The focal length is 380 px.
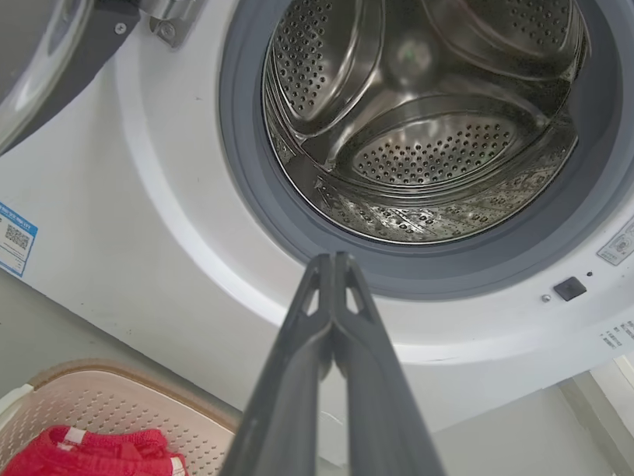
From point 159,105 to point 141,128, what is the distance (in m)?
0.028

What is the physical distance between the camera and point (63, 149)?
1.180ft

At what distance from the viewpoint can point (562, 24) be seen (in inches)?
21.38

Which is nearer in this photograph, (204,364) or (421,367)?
(421,367)

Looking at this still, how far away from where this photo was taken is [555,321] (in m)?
0.374

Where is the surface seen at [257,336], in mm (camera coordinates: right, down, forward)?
(-70, 115, 453)

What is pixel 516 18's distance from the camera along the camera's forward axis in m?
0.553

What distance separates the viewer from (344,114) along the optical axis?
0.692m

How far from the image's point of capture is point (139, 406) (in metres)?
0.414

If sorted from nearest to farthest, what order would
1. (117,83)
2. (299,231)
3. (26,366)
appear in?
(117,83)
(299,231)
(26,366)

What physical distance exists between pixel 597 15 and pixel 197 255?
38.8cm

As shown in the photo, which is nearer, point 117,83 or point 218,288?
point 117,83

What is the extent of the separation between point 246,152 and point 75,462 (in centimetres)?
35.0

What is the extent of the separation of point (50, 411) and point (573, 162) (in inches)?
21.77

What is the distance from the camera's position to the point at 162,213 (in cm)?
38.0

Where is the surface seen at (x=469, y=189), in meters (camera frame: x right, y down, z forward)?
(0.285, -0.090, 0.706)

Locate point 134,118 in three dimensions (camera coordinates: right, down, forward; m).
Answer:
(-0.156, -0.102, 0.339)

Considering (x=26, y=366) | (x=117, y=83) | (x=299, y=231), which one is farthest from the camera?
(x=26, y=366)

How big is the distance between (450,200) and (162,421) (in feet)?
1.884

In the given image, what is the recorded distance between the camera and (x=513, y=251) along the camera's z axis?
358 millimetres

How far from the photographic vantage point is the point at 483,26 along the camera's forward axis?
0.567 m

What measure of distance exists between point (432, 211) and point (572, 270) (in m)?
0.369

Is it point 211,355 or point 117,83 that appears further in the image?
point 211,355
